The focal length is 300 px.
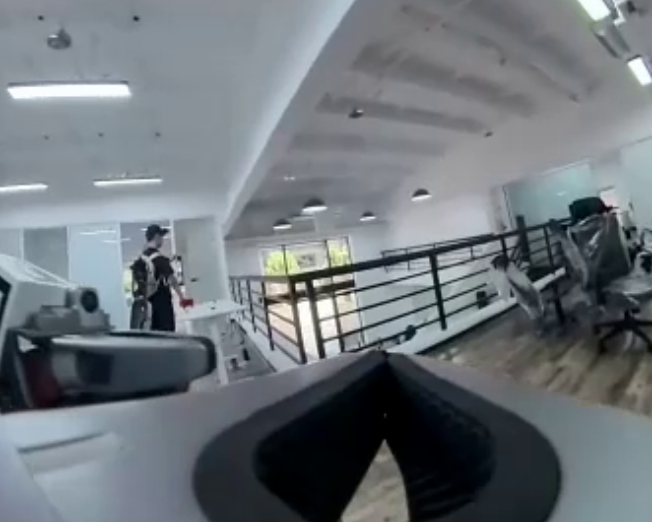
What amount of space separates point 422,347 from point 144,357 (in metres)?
3.00

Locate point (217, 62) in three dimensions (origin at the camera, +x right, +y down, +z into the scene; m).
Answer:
(-1.435, -2.350, 3.132)

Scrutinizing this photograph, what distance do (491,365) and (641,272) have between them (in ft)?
4.93

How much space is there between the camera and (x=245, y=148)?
354.6cm

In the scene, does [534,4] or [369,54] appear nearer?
[534,4]

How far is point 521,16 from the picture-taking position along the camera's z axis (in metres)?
2.15

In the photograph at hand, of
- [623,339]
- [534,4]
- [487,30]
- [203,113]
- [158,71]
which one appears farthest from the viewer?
[203,113]

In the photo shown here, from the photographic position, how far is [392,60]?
10.604 feet

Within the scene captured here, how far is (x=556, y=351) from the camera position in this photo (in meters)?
1.97

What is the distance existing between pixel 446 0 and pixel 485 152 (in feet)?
11.97

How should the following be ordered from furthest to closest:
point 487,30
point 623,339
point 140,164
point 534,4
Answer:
1. point 140,164
2. point 487,30
3. point 534,4
4. point 623,339

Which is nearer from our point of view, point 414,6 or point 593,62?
point 414,6

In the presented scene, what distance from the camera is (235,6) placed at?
2267 mm

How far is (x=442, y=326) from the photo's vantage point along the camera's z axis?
10.154ft

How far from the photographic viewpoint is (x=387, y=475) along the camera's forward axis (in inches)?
52.97

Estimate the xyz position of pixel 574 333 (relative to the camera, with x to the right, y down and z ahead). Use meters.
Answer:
(2.186, 0.766, 2.126)

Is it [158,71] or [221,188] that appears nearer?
[158,71]

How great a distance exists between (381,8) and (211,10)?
2.34 metres

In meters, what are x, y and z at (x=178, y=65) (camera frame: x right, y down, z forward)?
(-1.943, -2.293, 3.111)

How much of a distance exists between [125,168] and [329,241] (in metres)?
4.30

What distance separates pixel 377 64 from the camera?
3.33 meters

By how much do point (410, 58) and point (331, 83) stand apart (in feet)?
8.19

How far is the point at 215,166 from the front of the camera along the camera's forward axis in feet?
19.36
